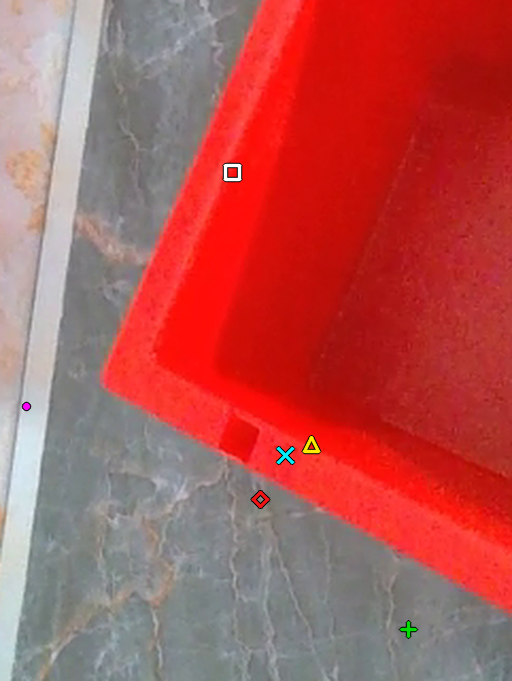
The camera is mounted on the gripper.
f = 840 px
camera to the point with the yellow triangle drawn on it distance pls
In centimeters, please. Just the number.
15.1
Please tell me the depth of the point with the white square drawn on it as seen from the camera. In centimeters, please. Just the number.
16.8
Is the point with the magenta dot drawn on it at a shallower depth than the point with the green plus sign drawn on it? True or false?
false
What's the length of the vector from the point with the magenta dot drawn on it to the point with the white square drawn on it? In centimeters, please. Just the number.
16.1
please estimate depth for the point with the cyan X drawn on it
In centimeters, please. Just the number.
15.1
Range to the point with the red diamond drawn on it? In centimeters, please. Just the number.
24.0
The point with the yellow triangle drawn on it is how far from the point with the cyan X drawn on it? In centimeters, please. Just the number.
0.5
